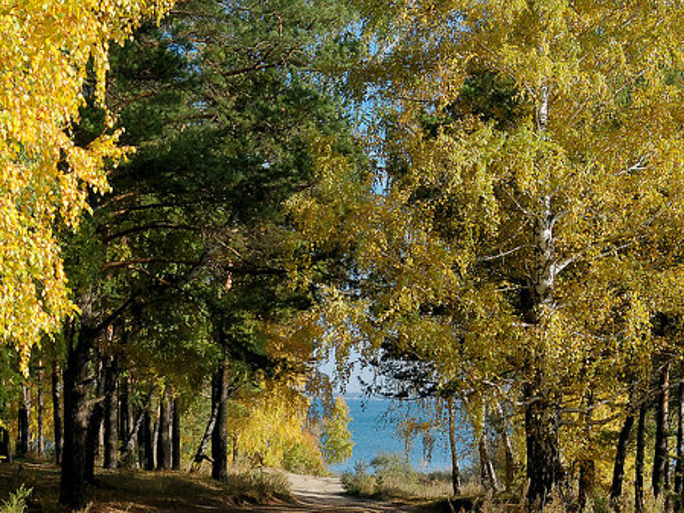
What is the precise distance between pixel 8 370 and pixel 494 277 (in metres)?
8.64

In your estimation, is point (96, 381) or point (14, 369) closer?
point (14, 369)

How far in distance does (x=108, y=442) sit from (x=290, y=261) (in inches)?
693

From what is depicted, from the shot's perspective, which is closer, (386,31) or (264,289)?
(386,31)

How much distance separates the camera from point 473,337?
1591 cm

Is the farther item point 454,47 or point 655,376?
point 655,376

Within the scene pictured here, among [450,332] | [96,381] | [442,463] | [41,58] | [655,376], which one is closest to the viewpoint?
[41,58]

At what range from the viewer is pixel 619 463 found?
28.7m

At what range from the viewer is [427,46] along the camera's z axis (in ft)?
54.3

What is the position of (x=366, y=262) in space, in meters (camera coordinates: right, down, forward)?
(0.34, 0.10, 15.96)

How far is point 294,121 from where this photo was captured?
19.0 metres

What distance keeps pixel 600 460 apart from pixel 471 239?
22443 millimetres

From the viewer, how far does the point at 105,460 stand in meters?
32.7

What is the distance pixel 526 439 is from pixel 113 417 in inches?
975

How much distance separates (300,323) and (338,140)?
334 cm

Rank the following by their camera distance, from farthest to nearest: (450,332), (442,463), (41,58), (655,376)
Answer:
(442,463), (655,376), (450,332), (41,58)

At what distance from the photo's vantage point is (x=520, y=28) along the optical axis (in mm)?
16035

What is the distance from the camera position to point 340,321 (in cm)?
1572

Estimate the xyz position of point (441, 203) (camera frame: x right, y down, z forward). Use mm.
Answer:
(1517, -841, 16363)

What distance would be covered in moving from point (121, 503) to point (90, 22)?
17.9m

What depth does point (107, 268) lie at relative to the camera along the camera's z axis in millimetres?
20416

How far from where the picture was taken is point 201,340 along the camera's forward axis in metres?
23.5

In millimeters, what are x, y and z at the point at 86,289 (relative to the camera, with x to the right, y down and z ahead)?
(-4828, 633, 18524)
